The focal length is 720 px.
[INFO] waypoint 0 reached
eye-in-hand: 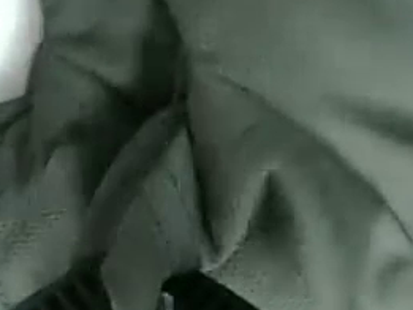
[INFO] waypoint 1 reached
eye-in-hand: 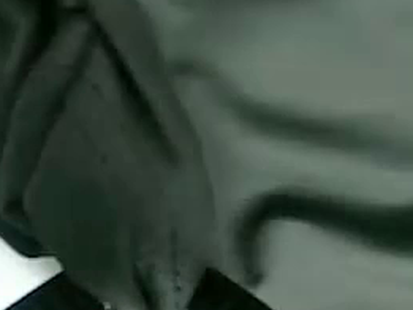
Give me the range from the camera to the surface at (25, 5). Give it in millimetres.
about 134 mm

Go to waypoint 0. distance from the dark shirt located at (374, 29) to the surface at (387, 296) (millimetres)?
about 54 mm

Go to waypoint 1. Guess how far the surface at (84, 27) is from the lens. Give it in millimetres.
about 132 mm

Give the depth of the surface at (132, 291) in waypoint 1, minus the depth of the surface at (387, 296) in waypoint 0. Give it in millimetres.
-22 mm

